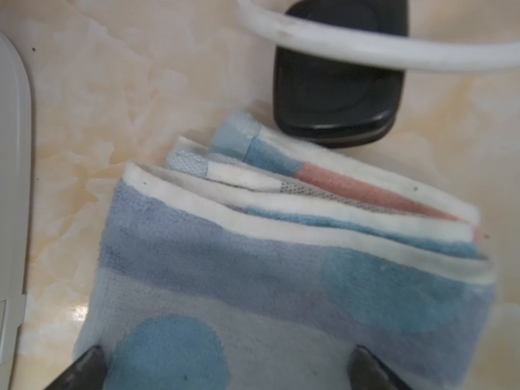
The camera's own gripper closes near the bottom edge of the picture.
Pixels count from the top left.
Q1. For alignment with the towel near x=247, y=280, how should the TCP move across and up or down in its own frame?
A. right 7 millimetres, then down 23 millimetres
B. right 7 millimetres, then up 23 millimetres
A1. B.

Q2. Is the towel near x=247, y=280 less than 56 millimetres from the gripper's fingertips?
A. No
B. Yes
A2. B.

